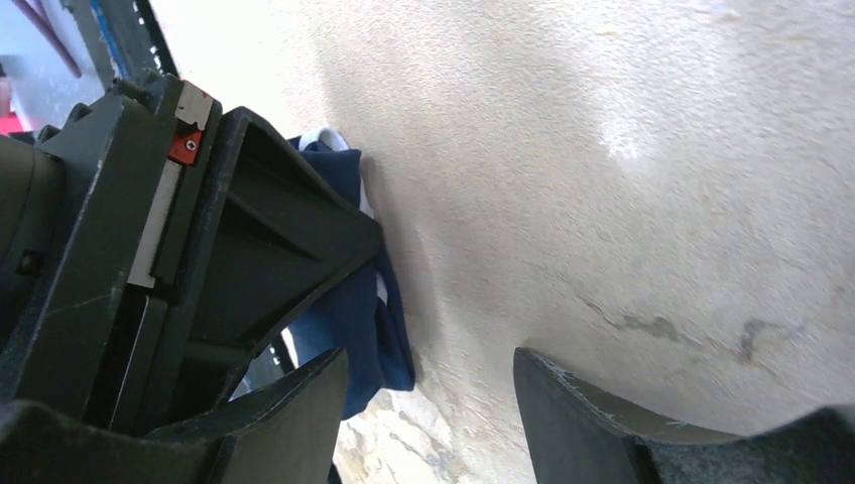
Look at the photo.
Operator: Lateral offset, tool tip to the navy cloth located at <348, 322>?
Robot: 3.0 cm to the left.
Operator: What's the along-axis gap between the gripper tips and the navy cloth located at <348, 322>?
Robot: 1.9 cm.
